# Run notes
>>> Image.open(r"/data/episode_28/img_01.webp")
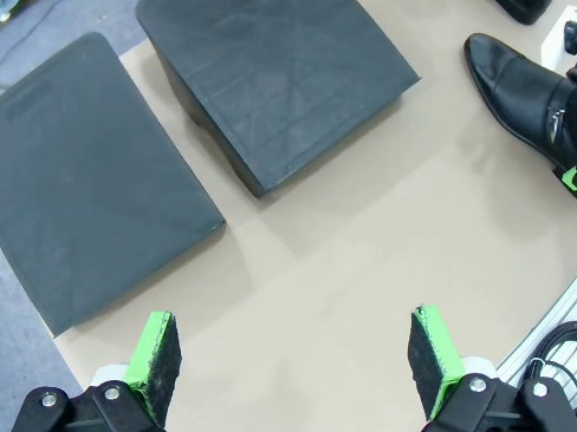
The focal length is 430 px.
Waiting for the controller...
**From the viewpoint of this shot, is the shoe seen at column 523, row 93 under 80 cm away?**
Yep.

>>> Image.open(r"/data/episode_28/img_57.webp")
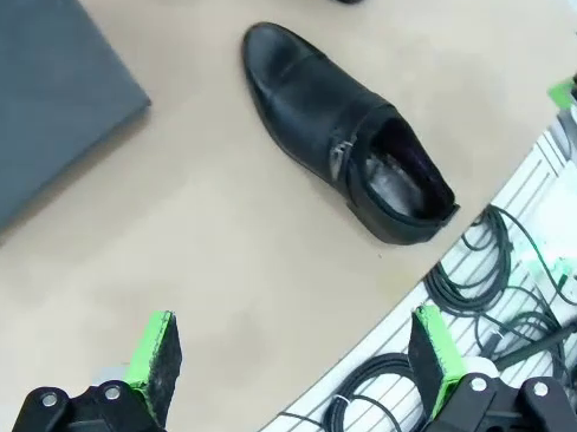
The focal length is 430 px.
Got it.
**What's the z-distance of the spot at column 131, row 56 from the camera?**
39.9 cm.

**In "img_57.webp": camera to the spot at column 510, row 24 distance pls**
51.9 cm.

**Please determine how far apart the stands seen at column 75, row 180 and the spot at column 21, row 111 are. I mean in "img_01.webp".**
10.0 cm.

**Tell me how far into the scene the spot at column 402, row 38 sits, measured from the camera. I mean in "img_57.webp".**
47.2 cm.

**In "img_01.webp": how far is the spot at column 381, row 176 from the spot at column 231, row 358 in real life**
26.0 cm.

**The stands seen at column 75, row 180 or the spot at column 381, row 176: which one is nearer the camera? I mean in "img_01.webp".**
The stands seen at column 75, row 180.

